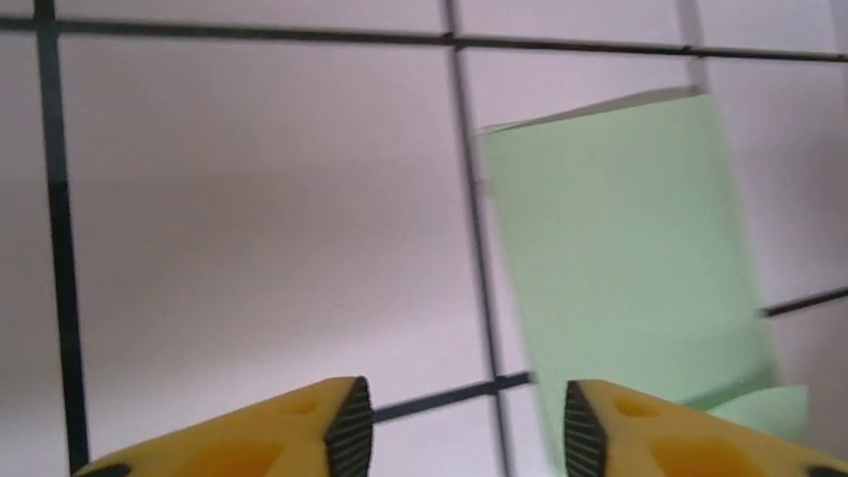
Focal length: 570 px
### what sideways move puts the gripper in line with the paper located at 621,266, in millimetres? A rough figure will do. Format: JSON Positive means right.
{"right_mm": 51}

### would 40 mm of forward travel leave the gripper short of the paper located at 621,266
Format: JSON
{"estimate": true}

